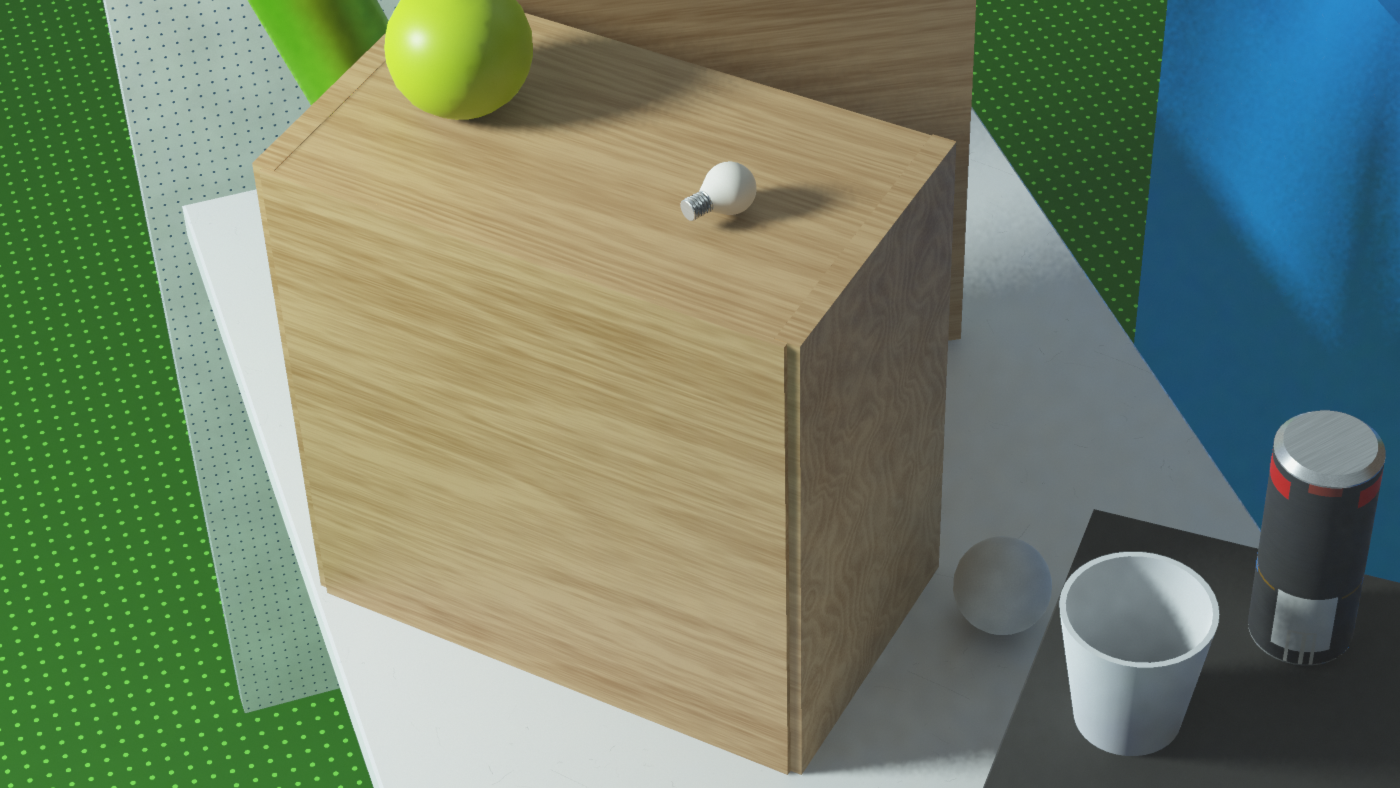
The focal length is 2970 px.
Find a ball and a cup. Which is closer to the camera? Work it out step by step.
Ball: pixel (1002, 585), depth ≈ 167.9 cm
Cup: pixel (1138, 628), depth ≈ 147.6 cm
Depths: 147.6 < 167.9
Closer to the camera: cup
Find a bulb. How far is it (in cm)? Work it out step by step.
Pixel: (722, 192)
Edge pixels: (702, 215), (748, 169)
Apparent size = √((748 - 702)² + (215 - 169)²) = 65 px
Actual size ≈ 3.3 cm
Distance = focal length · actual size / apparent size = 2970 · 3.3 / 65 = 150.8 cm
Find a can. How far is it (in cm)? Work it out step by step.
Pixel: (1315, 536)
Edge pixels: (1261, 530), (1369, 545)
Apparent size = √((1369 - 1261)² + (545 - 530)²) = 109 px
Actual size ≈ 5.3 cm
Distance = focal length · actual size / apparent size = 2970 · 5.3 / 109 = 144.4 cm
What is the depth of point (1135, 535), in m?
1.571
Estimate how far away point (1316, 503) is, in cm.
141.9
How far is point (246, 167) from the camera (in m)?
2.267
